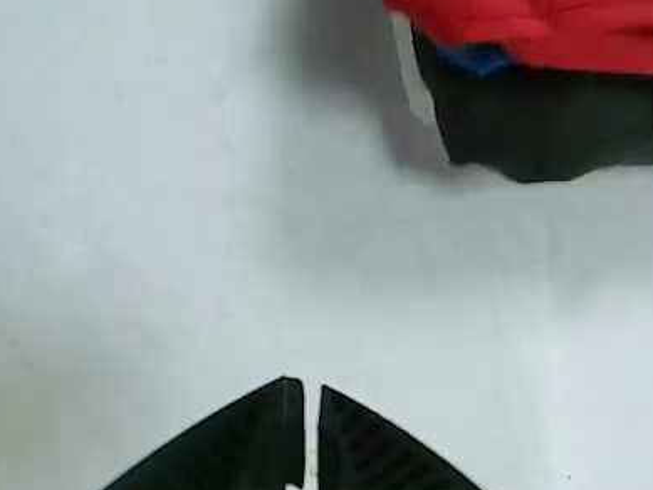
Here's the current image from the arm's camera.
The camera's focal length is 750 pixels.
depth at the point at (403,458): 0.110 metres
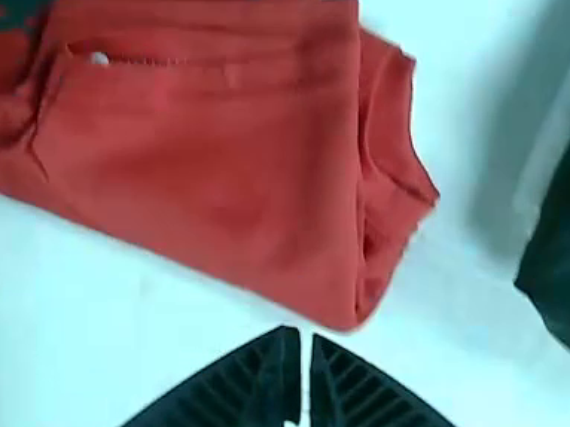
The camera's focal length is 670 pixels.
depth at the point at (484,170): 0.256 metres
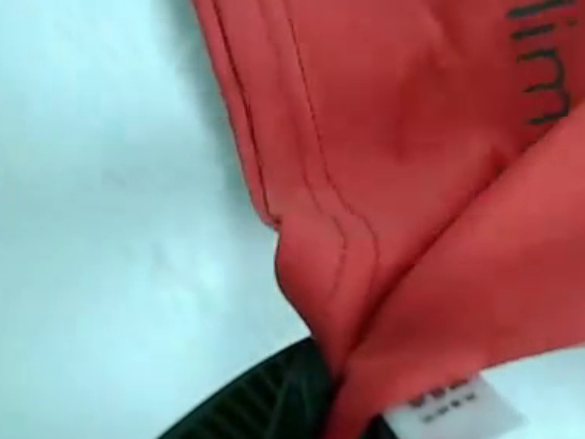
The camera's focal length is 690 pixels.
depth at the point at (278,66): 0.191 metres
